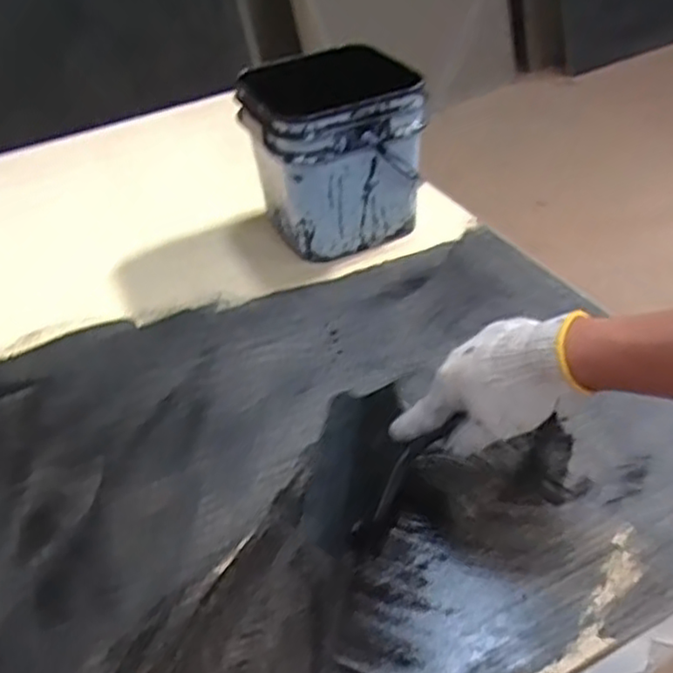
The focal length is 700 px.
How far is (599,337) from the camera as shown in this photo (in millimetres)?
478

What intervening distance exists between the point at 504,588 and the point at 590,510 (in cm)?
11.0

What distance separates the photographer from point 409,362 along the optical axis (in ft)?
2.448

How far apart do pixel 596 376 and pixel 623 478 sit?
0.182 m

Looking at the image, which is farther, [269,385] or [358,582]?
[269,385]

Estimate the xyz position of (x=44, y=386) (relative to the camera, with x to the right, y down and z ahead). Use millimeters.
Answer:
(-319, 55, 762)

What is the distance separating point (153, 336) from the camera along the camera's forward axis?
32.20 inches

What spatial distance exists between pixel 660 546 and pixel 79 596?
0.473 m

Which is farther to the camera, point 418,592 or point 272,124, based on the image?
point 272,124

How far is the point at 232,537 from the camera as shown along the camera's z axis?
0.601 m

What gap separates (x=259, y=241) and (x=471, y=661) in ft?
2.007

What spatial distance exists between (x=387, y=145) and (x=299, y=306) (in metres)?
0.216

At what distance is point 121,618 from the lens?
0.553 m

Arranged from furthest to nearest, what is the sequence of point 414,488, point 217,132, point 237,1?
point 237,1
point 217,132
point 414,488

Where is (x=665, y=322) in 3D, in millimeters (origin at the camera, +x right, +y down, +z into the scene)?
(214, -9, 454)

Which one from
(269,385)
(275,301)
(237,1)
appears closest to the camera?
(269,385)

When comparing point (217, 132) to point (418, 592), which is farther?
point (217, 132)

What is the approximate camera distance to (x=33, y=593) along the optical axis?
0.578 meters

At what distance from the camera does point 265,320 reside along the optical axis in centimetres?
82.2

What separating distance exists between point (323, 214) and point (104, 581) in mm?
483

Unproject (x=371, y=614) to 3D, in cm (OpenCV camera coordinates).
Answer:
(2.7, 21.3, 53.5)

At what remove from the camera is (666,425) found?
63.8cm

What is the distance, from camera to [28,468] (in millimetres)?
685
